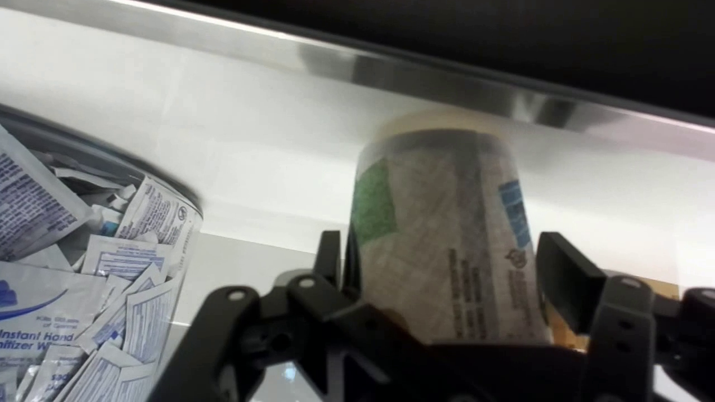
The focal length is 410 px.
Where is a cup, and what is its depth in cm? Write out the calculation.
Location: (436, 224)
Opposite edges: (357, 262), (528, 227)
Span in the image = sqrt((528 - 357)**2 + (262 - 227)**2) = 175 px
Physical span ~ 5.9 cm
Distance = focal length * physical span / span in the image = 410 * 5.9 / 175 = 13.8 cm
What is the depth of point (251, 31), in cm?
11.2
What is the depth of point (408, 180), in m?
0.14
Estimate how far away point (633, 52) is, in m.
0.12
